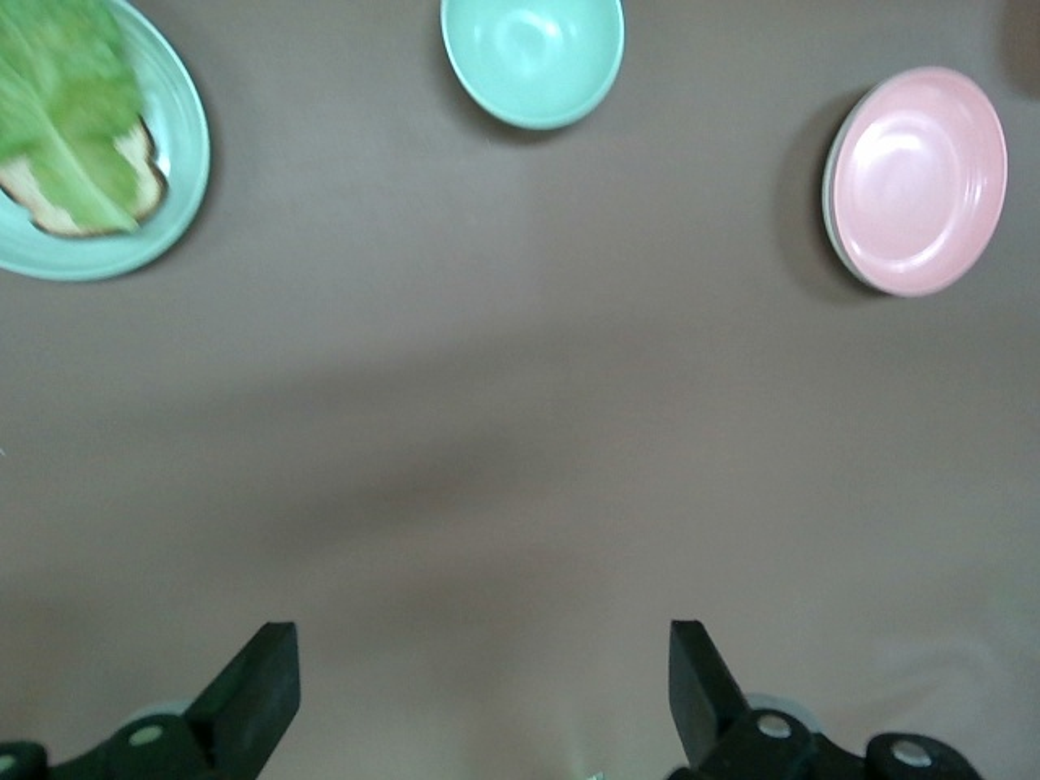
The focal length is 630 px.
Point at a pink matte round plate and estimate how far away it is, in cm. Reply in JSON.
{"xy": [918, 179], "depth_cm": 60.2}
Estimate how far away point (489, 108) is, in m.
0.458
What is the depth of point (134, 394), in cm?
49.3
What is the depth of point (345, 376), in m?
0.526
